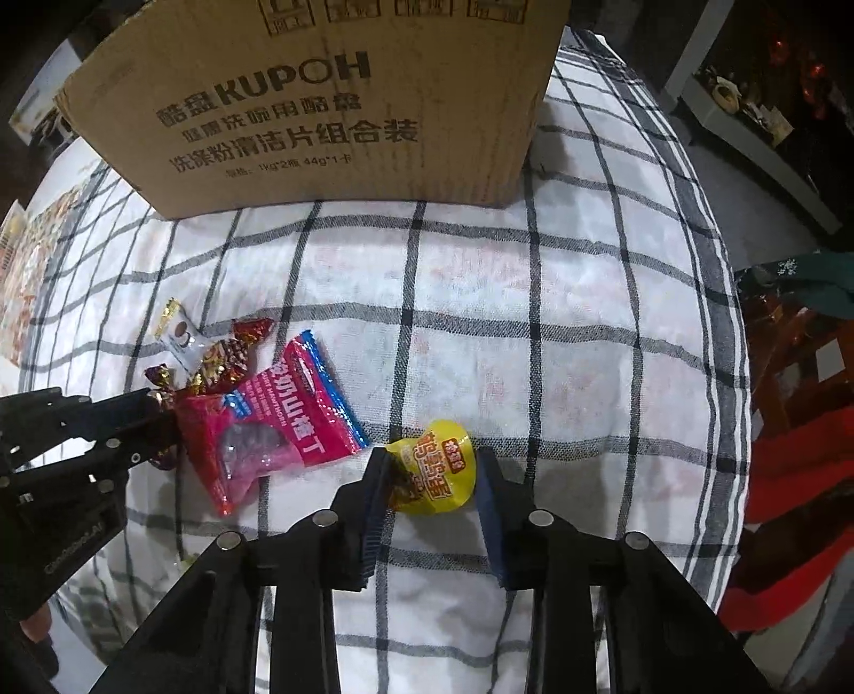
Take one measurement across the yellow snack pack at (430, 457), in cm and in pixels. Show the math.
True size ≈ 3.4 cm
Edges: (428, 425), (435, 512)
Size in pixels = √((435 - 428)² + (512 - 425)²) = 87 px
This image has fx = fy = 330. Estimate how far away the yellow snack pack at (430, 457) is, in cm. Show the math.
Distance from the camera = focal length × true size / size in pixels = 330 × 3.4 / 87 = 12.9 cm
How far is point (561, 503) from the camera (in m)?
0.132
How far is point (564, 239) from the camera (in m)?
0.158
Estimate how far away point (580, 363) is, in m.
0.144
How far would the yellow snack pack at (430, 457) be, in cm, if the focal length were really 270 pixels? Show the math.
Distance from the camera = focal length × true size / size in pixels = 270 × 3.4 / 87 = 10.6 cm
